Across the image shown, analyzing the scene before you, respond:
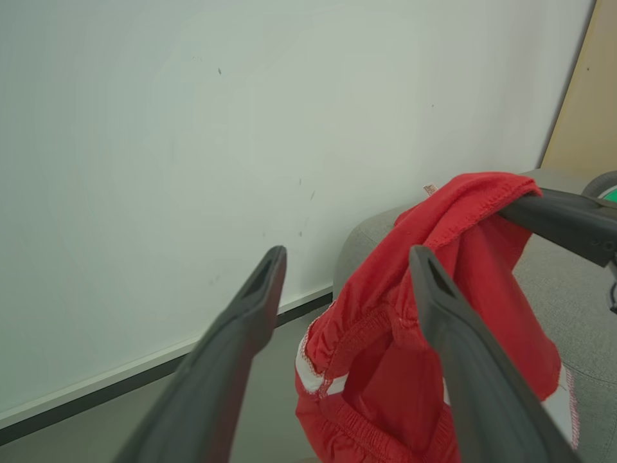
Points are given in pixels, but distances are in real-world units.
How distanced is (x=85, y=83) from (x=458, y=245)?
1.686 feet

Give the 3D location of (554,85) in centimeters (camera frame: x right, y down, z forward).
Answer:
(93.5, -56.3, 107.1)

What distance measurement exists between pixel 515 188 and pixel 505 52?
1.077 meters

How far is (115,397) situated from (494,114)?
1.343m

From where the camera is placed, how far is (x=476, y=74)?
0.891 meters

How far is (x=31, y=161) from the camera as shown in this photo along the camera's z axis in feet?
1.456

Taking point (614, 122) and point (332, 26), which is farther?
point (614, 122)

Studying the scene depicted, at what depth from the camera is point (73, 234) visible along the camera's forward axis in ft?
1.645

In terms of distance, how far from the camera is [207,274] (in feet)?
2.142

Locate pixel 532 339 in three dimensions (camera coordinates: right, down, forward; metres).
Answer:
(0.131, 0.063, 0.162)

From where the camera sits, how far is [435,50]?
760 mm

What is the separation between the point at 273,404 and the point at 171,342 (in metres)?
0.247

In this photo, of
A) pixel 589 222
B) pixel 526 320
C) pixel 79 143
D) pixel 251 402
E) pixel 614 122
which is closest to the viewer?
pixel 589 222

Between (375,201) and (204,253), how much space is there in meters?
0.467

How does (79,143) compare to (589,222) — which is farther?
(79,143)

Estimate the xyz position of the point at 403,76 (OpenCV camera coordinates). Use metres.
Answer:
(0.233, -0.377, 0.742)

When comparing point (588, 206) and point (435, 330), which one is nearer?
point (435, 330)

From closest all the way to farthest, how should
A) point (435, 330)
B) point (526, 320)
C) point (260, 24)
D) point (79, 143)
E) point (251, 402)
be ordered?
point (435, 330)
point (526, 320)
point (79, 143)
point (260, 24)
point (251, 402)

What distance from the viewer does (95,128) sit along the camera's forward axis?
47.0cm

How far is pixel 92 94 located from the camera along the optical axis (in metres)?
0.453

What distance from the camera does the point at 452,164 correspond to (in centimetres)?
100.8

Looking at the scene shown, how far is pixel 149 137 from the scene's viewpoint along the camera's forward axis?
20.09 inches

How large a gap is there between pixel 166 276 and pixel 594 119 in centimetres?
137.4
